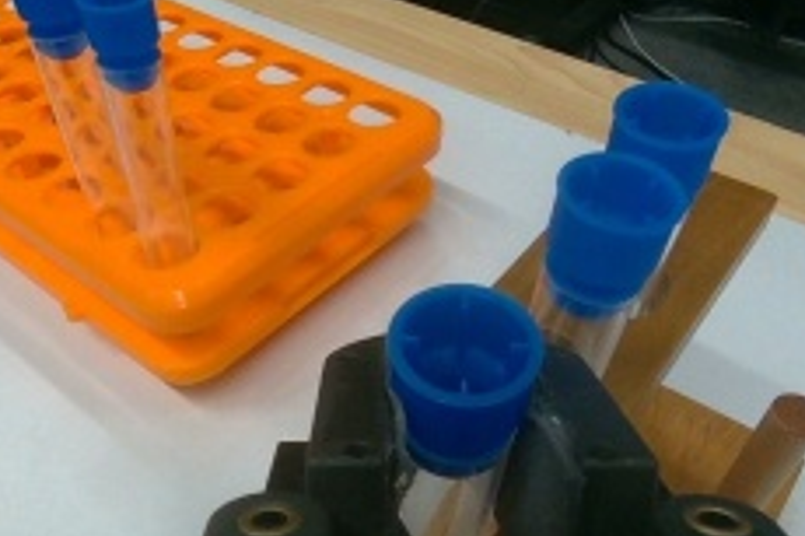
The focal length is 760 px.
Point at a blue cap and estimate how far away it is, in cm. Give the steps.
Location: (463, 345)
Edge pixels: (430, 467), (481, 288)
Size in pixels = sqrt((481 - 430)^2 + (467 - 288)^2) = 186 px
Actual size ≈ 1.9 cm
Depth = focal length * actual size / size in pixels = 760 * 1.9 / 186 = 7.8 cm
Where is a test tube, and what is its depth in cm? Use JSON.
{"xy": [113, 5], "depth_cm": 15.6}
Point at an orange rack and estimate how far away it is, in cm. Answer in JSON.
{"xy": [306, 141], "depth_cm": 24.7}
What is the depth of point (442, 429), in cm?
7.5
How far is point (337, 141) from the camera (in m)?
0.25
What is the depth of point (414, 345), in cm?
7.5
